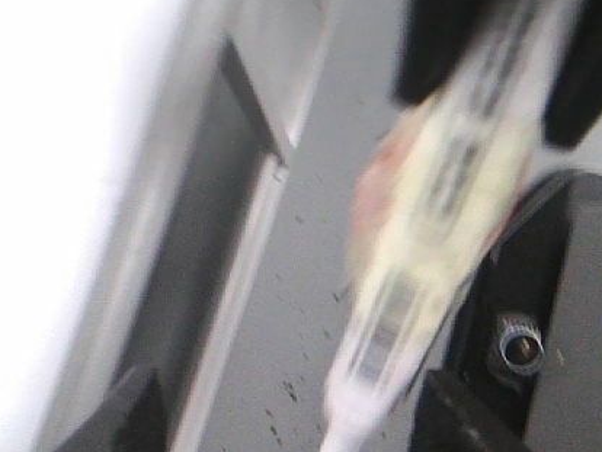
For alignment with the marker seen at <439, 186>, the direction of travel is right.
